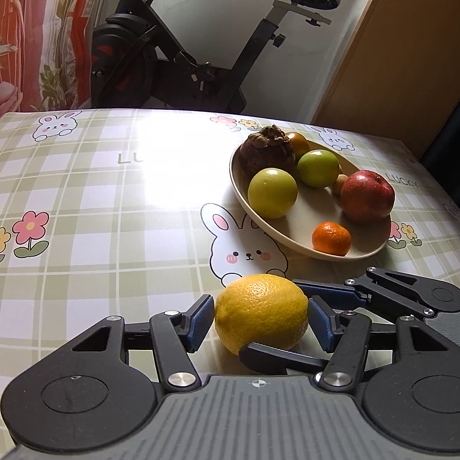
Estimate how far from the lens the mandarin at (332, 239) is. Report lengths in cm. 22.9 cm
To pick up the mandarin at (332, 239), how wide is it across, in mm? 37 mm
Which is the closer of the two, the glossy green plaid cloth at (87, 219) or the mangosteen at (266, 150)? The glossy green plaid cloth
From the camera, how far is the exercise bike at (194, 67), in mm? 660 mm
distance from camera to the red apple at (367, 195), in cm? 25.5 cm
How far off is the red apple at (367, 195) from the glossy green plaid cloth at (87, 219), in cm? 27.1 cm
